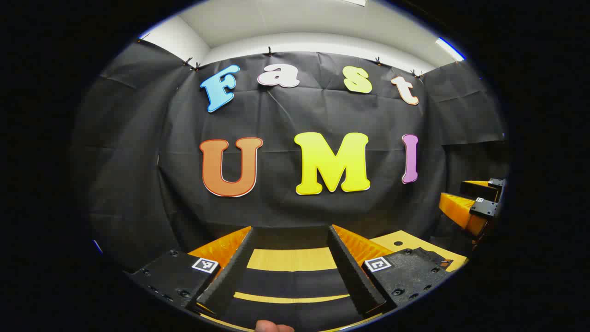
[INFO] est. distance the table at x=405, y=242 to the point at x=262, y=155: 35.1in
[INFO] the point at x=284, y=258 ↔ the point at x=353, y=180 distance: 20.2in
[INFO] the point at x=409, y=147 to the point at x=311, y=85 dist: 24.6in
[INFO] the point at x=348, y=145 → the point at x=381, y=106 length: 13.3in
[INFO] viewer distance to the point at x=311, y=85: 24.3in
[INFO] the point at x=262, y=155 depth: 23.4in
